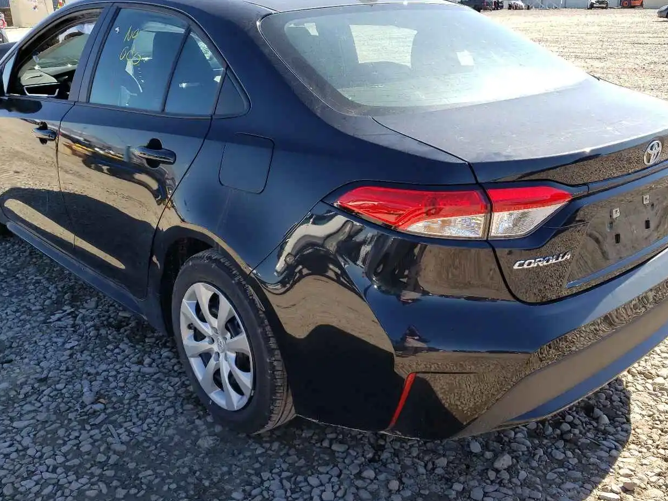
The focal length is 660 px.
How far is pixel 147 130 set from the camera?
275 centimetres

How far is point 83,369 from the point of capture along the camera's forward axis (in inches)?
125

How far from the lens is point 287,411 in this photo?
2447 mm

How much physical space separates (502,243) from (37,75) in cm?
328

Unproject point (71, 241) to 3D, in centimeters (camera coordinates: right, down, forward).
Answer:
(-138, -5, 352)

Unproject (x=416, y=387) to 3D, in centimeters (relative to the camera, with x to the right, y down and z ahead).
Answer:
(25, 41, 199)

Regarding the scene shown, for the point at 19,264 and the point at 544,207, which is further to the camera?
the point at 19,264

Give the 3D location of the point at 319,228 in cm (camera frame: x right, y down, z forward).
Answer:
(-4, -7, 205)

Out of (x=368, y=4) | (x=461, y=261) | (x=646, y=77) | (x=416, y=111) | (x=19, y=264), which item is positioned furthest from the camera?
(x=646, y=77)

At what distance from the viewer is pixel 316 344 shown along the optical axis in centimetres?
217

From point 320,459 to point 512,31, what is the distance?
87.8 inches

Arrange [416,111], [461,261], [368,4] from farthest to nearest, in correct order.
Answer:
[368,4], [416,111], [461,261]

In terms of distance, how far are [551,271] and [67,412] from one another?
209 cm

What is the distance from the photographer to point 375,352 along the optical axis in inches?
79.4

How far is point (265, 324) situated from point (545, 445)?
1.21m

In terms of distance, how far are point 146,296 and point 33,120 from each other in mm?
1294

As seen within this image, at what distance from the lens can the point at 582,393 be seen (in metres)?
2.15

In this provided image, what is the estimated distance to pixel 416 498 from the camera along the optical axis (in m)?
2.33

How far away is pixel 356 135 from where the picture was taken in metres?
2.06

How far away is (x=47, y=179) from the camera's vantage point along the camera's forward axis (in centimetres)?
356

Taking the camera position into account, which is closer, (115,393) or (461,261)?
(461,261)

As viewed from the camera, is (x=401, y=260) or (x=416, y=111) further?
(x=416, y=111)

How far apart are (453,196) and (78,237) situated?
2275 mm
